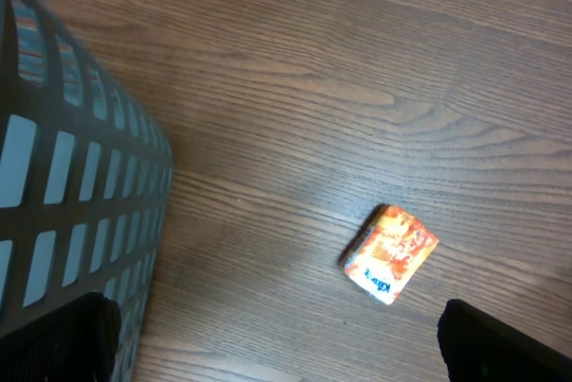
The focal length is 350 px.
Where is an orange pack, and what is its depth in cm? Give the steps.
Location: (395, 243)
Edge pixels: (363, 288), (414, 217)
Size in the image = √((414 − 363)² + (288 − 217)²) = 87 px
Physical size ≈ 7.8 cm
Depth = focal length × physical size / size in the image = 350 × 7.8 / 87 = 31.4 cm
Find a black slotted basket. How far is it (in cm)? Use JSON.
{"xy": [54, 159], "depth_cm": 11.6}
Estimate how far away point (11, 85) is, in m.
0.088
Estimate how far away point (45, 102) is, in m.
0.104
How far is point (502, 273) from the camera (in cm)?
32.7
